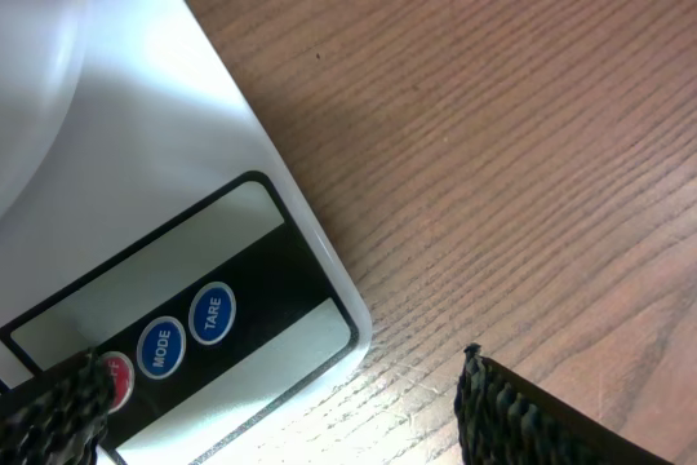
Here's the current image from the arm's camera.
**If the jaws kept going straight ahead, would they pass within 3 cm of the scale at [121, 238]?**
No.

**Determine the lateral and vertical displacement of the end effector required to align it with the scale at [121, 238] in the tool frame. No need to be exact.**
4 cm left and 3 cm up.

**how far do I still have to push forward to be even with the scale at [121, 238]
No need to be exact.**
Roughly 1 cm.

